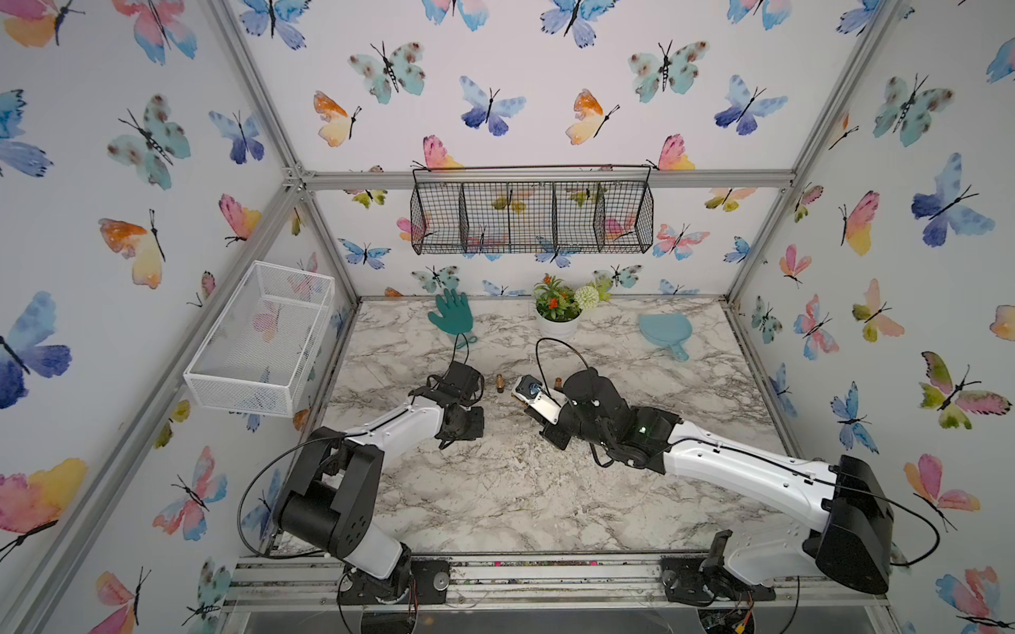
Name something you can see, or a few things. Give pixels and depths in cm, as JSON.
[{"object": "potted flower plant white pot", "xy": [559, 307], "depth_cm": 100.6}, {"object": "green rubber glove", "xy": [455, 318], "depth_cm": 118.9}]
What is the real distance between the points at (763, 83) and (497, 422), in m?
0.93
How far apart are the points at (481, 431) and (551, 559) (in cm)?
28.4
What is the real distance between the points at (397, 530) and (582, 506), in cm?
38.5
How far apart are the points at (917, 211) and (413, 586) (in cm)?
110.8
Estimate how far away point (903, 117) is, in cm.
70.3
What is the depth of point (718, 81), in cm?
81.3
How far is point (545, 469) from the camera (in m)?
0.90
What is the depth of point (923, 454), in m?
0.66
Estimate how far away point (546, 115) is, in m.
0.87
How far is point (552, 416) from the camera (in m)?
0.66
